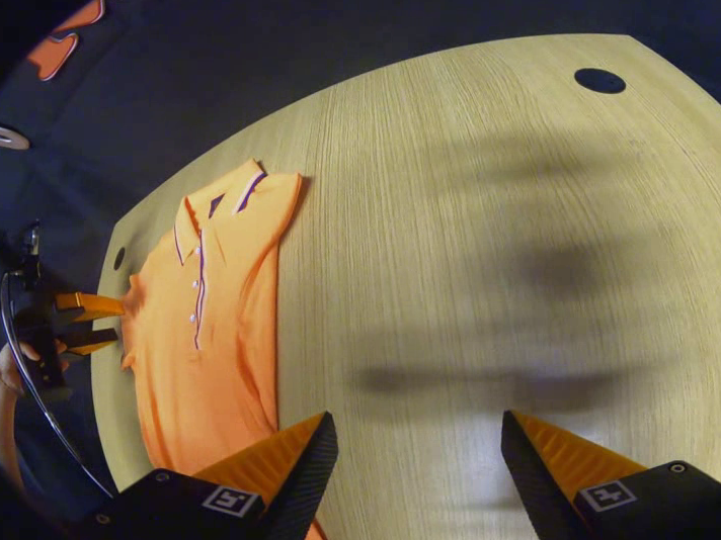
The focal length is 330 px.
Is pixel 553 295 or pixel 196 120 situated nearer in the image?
pixel 553 295

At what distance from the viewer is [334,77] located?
1.237ft

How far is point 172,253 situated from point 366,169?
0.306 meters

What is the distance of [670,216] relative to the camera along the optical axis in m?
0.149

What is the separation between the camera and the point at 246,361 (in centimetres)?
26.6

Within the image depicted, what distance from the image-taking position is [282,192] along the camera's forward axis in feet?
1.057

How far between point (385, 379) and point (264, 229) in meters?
0.199

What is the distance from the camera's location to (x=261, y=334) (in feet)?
0.884

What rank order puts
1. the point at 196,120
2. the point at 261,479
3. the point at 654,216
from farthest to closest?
the point at 196,120 → the point at 654,216 → the point at 261,479

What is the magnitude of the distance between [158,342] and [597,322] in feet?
1.539

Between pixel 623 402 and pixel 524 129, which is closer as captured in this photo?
pixel 623 402

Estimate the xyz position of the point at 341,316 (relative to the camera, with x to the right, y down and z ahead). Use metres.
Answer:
(-0.015, 0.039, 0.245)

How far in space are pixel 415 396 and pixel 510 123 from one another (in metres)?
0.266

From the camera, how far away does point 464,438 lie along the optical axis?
17.0cm

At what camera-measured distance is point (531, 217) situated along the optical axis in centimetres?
20.3

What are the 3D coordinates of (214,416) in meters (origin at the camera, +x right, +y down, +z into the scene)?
(-0.150, 0.158, 0.268)

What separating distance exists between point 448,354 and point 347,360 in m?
0.074

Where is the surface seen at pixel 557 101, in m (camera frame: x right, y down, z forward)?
(0.175, -0.185, 0.225)

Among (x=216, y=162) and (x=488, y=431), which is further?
(x=216, y=162)

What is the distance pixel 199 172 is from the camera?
479mm

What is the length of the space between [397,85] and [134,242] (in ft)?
1.848

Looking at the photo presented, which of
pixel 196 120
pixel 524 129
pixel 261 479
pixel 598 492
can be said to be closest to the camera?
pixel 598 492

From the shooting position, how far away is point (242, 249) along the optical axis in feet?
1.036
